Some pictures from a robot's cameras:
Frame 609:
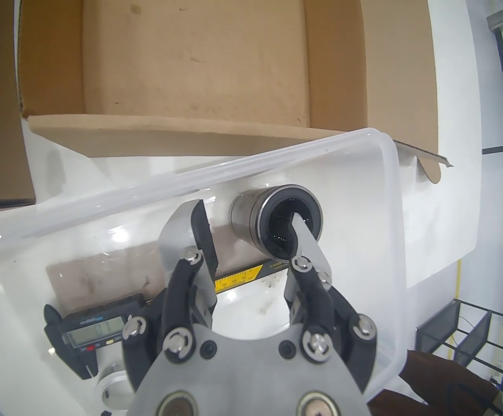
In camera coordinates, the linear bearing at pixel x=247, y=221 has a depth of 13.1 cm.
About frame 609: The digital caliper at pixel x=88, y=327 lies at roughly 13.4 cm from the camera.
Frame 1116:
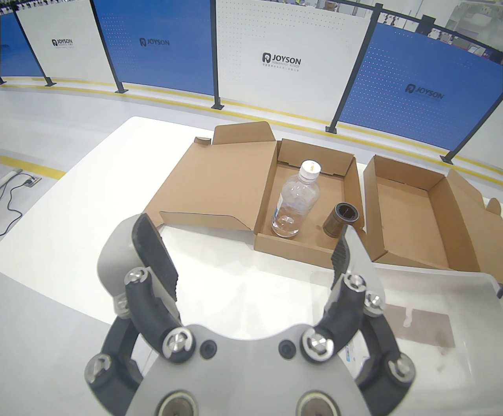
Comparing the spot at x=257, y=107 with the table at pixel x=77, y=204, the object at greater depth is the spot at x=257, y=107.
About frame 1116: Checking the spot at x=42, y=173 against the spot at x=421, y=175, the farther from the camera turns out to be the spot at x=42, y=173.
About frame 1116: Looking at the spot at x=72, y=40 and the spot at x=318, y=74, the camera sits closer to the spot at x=318, y=74.
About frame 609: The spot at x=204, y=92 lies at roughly 16.0 cm from the camera.
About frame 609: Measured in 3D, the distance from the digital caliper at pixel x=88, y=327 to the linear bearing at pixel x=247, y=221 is 14.6 cm.
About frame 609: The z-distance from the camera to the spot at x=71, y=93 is 11.3 cm.
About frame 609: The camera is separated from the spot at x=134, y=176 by 15.1 cm.
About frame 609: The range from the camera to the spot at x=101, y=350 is 15.3 cm.
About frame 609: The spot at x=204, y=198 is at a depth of 17.1 cm.
